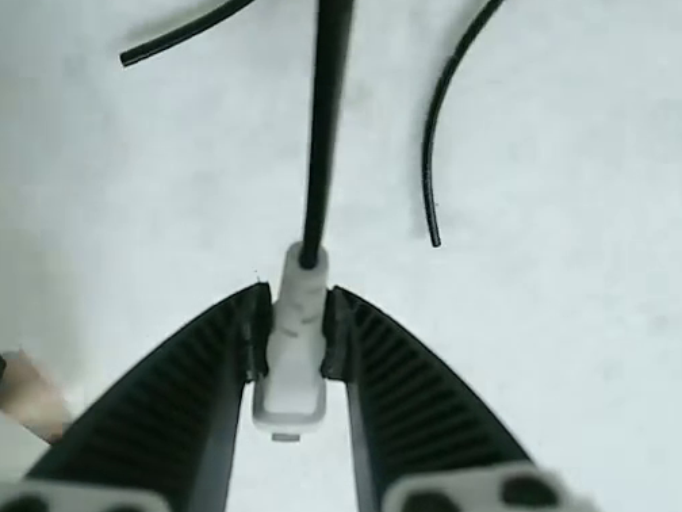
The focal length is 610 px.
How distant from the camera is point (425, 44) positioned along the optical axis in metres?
0.183

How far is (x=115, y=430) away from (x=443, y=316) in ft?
0.508

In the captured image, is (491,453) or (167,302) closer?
(491,453)

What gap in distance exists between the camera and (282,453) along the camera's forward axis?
24.6 cm

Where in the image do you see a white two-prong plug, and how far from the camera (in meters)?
[290, 378], 0.130 meters

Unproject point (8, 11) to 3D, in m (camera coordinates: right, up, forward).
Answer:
(-0.093, 0.069, 0.166)

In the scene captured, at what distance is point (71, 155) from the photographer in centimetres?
18.5

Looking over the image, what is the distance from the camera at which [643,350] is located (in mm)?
243

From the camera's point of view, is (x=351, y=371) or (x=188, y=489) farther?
(x=351, y=371)

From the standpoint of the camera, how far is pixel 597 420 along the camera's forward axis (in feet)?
0.840

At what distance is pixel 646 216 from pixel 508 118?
0.208ft

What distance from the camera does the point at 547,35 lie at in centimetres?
18.6

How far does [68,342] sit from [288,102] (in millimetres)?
114

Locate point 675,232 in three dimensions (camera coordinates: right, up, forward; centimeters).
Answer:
(11.7, 0.9, 22.1)

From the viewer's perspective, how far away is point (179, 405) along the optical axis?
0.095 m

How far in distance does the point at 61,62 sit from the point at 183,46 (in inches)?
1.40

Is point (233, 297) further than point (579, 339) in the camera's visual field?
No

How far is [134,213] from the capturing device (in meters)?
0.196
